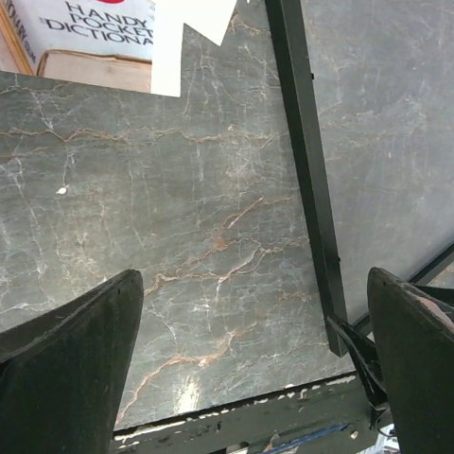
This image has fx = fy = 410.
depth to the thin black strip seen at (x=286, y=23) ... 253 mm
the thin black strip seen at (x=286, y=23) side relative to gripper (left/right) ... right
